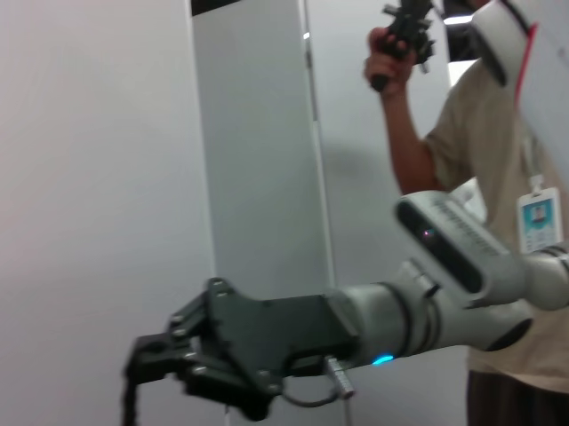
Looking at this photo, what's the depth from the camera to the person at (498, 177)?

93.9 centimeters

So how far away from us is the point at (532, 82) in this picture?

39.5 centimeters

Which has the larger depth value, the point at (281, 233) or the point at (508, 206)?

The point at (281, 233)

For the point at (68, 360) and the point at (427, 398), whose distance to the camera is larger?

The point at (427, 398)

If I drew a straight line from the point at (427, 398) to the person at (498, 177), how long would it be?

58.0 centimeters

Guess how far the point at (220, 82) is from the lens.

137.3 centimeters

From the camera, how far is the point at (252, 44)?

135.5 centimeters

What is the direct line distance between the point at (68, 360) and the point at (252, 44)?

88.7 centimeters

